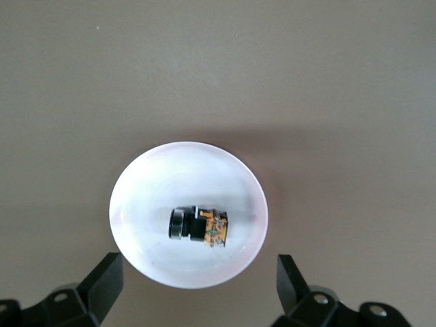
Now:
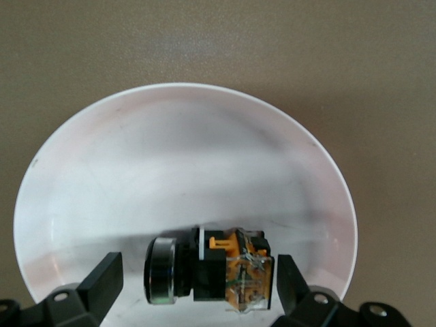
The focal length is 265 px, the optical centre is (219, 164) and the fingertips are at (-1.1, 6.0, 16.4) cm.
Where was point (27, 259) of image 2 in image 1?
[112, 215]
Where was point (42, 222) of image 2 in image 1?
[121, 197]
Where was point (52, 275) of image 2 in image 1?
[120, 223]
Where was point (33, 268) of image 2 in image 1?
[113, 219]
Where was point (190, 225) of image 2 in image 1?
[191, 205]
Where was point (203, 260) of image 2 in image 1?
[196, 219]
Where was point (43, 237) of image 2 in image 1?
[120, 205]
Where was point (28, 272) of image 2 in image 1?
[112, 220]
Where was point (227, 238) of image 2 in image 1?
[208, 212]
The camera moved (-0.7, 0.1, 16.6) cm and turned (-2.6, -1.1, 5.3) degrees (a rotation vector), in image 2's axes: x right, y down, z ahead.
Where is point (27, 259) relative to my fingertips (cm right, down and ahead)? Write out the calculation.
Match in image 1: (112, 215)
Lens distortion: small
Without the rotation = (112, 215) rotated by (2.6, 1.1, -5.3) degrees = (123, 212)
Shift in x = 123 - 27 = 96 px
Pixels from centre = 123 - 219 = -96 px
Depth = (focal length × move right - pixels from centre × move ahead) / shift = (265 × (-0.7) - (-96) × 16.6) / 96 = (-185.5 - (-1593.6)) / 96 = 1408.1 / 96 = 14.7 cm
Right of the camera = (x - centre x) × depth / focal length = (27 - 219) × 14.7 / 265 = -10.7 cm
Down from the camera = (y - centre y) × depth / focal length = (259 - 164) × 14.7 / 265 = 5.3 cm
From the fingertips = (right, down, depth) - fingertips = (-10.7, 5.3, 14.7) - (-1.1, 6.0, 16.4) = (-9.6, -0.7, -1.7) cm
Would the fingertips close on that exact spot? no
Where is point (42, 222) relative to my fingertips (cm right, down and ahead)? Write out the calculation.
Match in image 1: (121, 197)
Lens distortion: small
Without the rotation = (121, 197) rotated by (2.6, 1.1, -5.3) degrees = (130, 193)
Shift in x = 130 - 42 = 88 px
Pixels from centre = 130 - 219 = -89 px
Depth = (focal length × move right - pixels from centre × move ahead) / shift = (265 × (-0.7) - (-89) × 16.6) / 88 = (-185.5 - (-1477.4)) / 88 = 1291.9 / 88 = 14.7 cm
Right of the camera ≈ -10.0 cm
Down from the camera ≈ 3.3 cm
From the fingertips = (right, down, depth) - fingertips = (-10.0, 3.3, 14.7) - (-1.1, 6.0, 16.4) = (-8.9, -2.7, -1.7) cm
Would the fingertips close on that exact spot? no
